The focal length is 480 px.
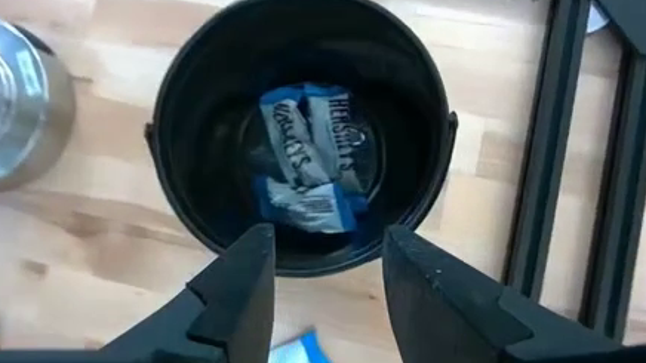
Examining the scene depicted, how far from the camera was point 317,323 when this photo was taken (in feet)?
1.128

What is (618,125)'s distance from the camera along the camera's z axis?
34.0cm

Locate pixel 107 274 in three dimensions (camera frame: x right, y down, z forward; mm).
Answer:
(-160, 69, 351)

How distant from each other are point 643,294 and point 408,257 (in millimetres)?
328

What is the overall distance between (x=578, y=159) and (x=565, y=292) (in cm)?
9.3

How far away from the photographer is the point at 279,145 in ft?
1.097

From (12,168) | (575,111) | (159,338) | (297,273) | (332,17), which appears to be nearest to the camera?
(159,338)

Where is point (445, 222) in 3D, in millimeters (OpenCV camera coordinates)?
(86, 29, 346)

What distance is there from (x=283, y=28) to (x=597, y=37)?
0.231 meters

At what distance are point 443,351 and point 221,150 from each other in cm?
27.5

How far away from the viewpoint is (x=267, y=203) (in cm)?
33.2

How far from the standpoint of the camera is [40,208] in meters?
0.356

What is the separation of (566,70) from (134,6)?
32.2cm

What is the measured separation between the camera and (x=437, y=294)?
76mm

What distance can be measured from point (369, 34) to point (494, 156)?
0.446 feet

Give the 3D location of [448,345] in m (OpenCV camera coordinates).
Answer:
(0.019, 0.025, 0.074)

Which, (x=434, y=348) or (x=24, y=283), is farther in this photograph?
(x=24, y=283)

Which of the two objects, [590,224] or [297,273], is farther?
[590,224]

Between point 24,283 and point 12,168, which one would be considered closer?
point 12,168

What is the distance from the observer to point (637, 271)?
340 millimetres

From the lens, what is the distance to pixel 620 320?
0.321 m

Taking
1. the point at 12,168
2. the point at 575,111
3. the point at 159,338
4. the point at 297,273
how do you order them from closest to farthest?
the point at 159,338
the point at 297,273
the point at 12,168
the point at 575,111

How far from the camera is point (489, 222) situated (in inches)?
13.60
